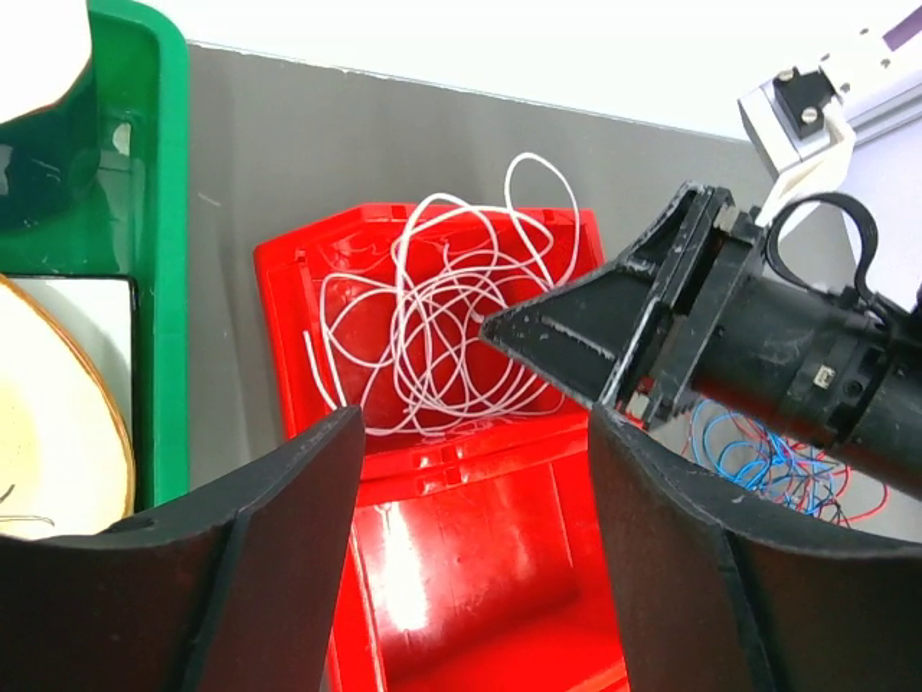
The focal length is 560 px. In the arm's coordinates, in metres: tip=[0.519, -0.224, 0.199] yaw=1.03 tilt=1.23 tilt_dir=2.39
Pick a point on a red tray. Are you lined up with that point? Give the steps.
Red tray: pixel (288, 289)
Spot straight below the gripper: (307, 470)
Gap right in the image ≈ -0.027 m
Gap up in the image ≈ 0.080 m
Image right, in the arm's axes = (cos(yaw), sin(yaw)) = (cos(1.03), sin(1.03)) = (0.515, 0.857)
Image up, in the arm's axes = (-sin(yaw), cos(yaw)) = (-0.857, 0.515)
Move = gap right × image right + gap up × image up = -0.027 × (0.515, 0.857) + 0.080 × (-0.857, 0.515) = (-0.082, 0.018) m
Target = tip + move = (0.519, -0.224) + (-0.082, 0.018) = (0.437, -0.206) m
Distance to move = √((-0.082)² + 0.018²) = 0.084 m
Lined up (within 0.02 m)? 0.084 ≥ 0.02, so no
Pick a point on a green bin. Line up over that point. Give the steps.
Green bin: pixel (159, 216)
Spot straight below the gripper: (307, 470)
Gap right in the image ≈ -0.084 m
Gap up in the image ≈ 0.089 m
Image right, in the arm's axes = (cos(yaw), sin(yaw)) = (cos(1.03), sin(1.03)) = (0.515, 0.857)
Image up, in the arm's axes = (-sin(yaw), cos(yaw)) = (-0.857, 0.515)
Move = gap right × image right + gap up × image up = -0.084 × (0.515, 0.857) + 0.089 × (-0.857, 0.515) = (-0.120, -0.026) m
Target = tip + move = (0.519, -0.224) + (-0.120, -0.026) = (0.399, -0.250) m
Distance to move = √((-0.120)² + (-0.026)²) = 0.123 m
Lined up already (within 0.02 m)? 0.123 ≥ 0.02, so no
